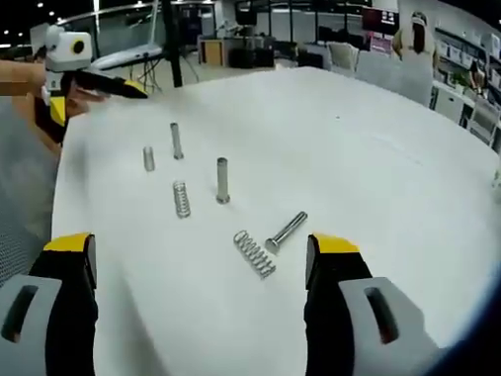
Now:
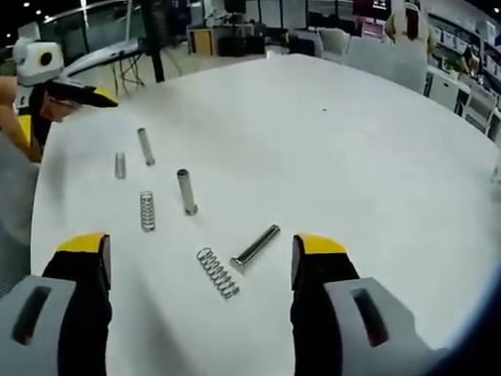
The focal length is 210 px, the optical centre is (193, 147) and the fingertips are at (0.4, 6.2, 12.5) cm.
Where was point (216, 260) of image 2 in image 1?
[253, 242]
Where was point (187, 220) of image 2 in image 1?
[220, 207]
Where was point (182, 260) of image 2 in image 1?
[218, 244]
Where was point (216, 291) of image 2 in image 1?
[254, 271]
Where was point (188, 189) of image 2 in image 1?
[224, 177]
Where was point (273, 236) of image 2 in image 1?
[302, 221]
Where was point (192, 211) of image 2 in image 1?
[224, 199]
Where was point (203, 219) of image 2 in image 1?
[236, 206]
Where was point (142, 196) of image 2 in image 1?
[175, 186]
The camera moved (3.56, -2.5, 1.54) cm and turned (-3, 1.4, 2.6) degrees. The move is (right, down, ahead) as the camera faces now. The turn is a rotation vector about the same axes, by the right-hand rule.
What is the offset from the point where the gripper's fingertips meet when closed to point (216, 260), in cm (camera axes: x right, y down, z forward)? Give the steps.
In image 1: (253, 242)
Lens distortion: too large to triangulate
Depth by eye ≈ 17.8 cm
Right of the camera ≈ 2.2 cm
Down from the camera ≈ 10.7 cm
From the fingertips = (right, down, depth) - fingertips = (2.2, 10.7, 17.8) - (0.4, 6.2, 12.5) = (1.8, 4.5, 5.3) cm
Is that point where the fingertips would close? no
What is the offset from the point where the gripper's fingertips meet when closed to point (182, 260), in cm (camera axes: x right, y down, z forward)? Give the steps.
In image 1: (218, 244)
Lens distortion: too large to triangulate
Depth by eye ≈ 18.2 cm
Right of the camera ≈ -1.1 cm
Down from the camera ≈ 10.9 cm
From the fingertips = (right, down, depth) - fingertips = (-1.1, 10.9, 18.2) - (0.4, 6.2, 12.5) = (-1.5, 4.7, 5.7) cm
Is that point where the fingertips would close? no
